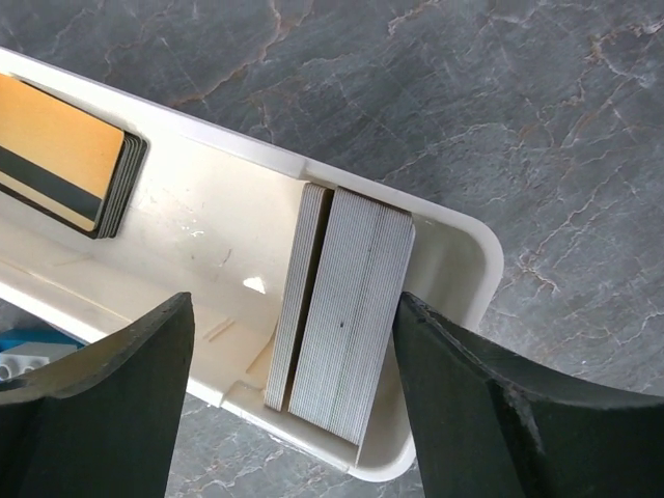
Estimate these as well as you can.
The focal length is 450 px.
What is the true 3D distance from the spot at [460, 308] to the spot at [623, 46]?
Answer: about 4.9 inches
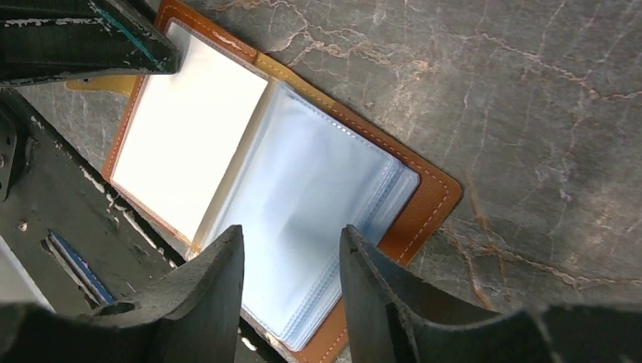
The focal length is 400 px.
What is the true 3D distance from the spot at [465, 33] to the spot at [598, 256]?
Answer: about 3.2 inches
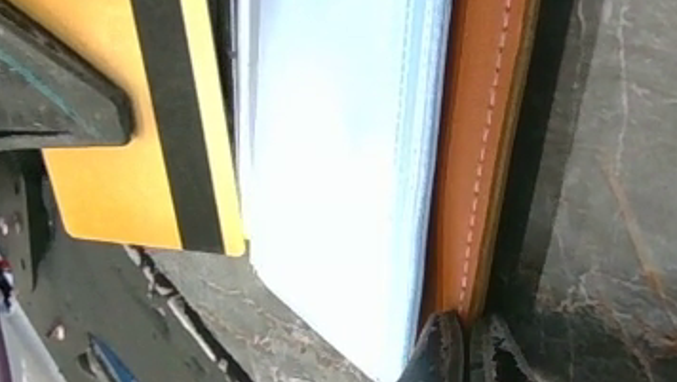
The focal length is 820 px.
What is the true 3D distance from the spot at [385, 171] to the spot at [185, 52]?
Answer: about 2.8 inches
